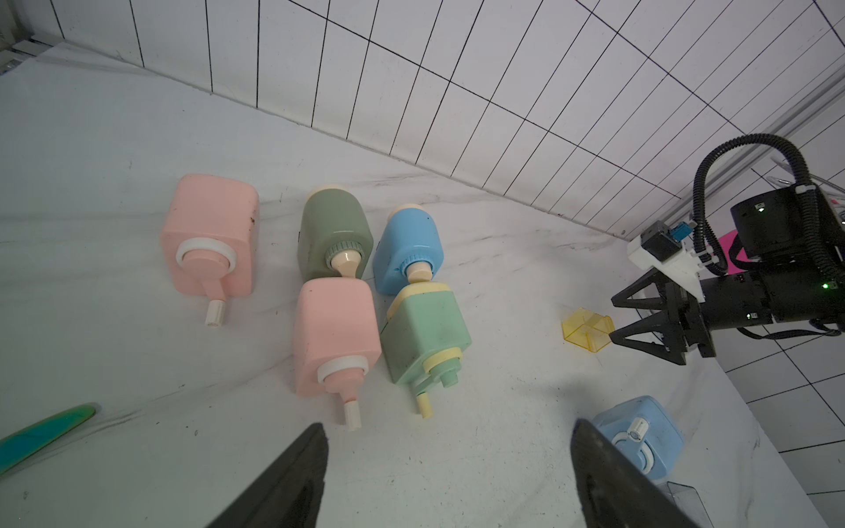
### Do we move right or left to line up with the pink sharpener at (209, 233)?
left

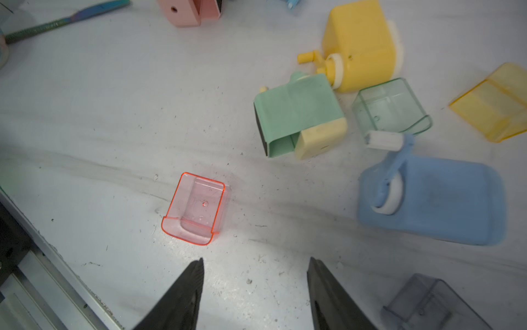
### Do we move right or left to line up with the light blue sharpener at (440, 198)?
right

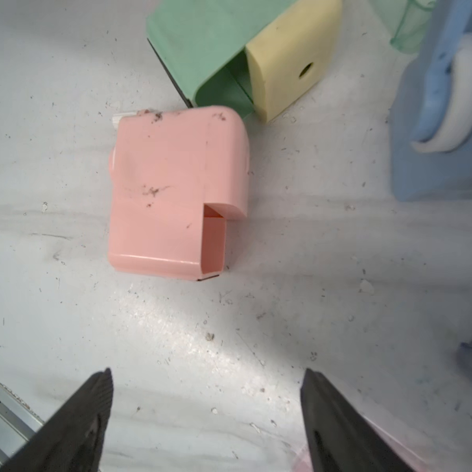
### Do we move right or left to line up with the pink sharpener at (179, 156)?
left

